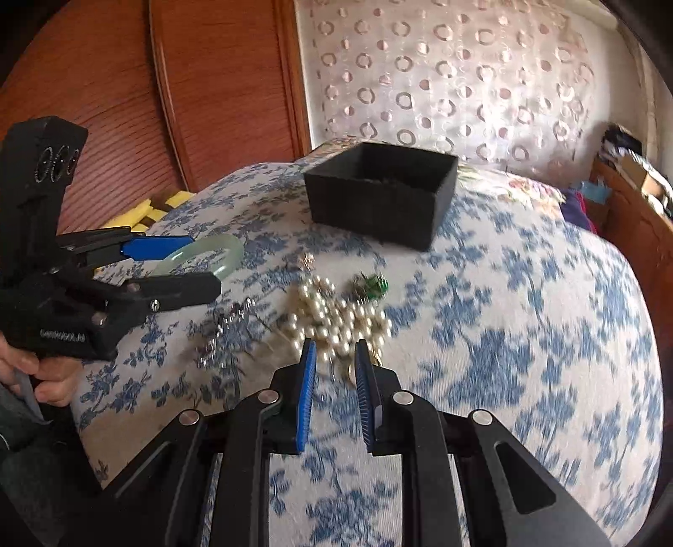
distance from camera to pixel (372, 65) in cm? Number only. 148.5
distance camera pixel (486, 416)
Use cm. Number only. 6.4
What is the distance between the camera and pixel (416, 397) in cm? Number only. 7.8
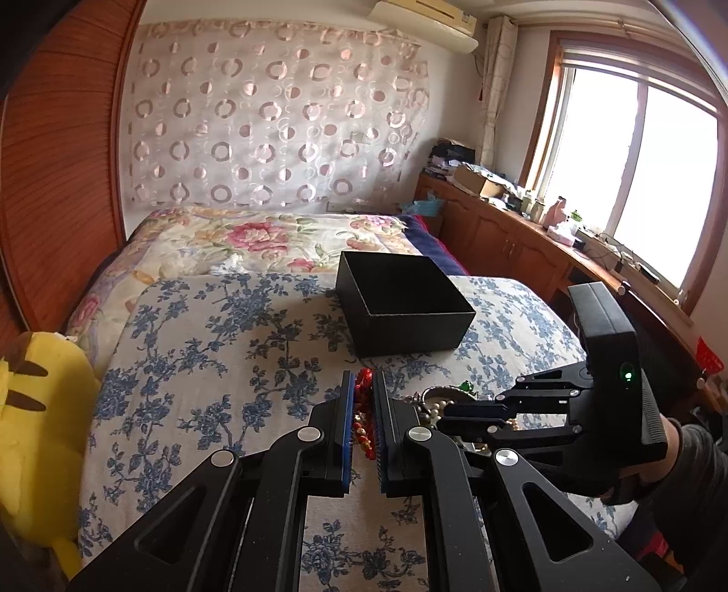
distance from camera to pixel (189, 296) in cm? Number only. 30.5
distance camera pixel (562, 195)
Use cm. Number only. 152.3
What is the distance between the camera and pixel (207, 224) in cm? Number only. 110.1
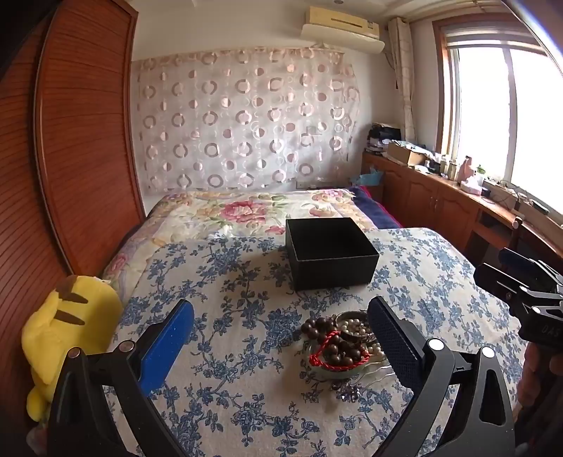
distance from camera to pixel (413, 161) in cm? Number only. 152.1
distance camera pixel (321, 136)
Use cm. Number only. 201.0
What is the distance between the camera and pixel (235, 223) in cm? Number only. 113.1
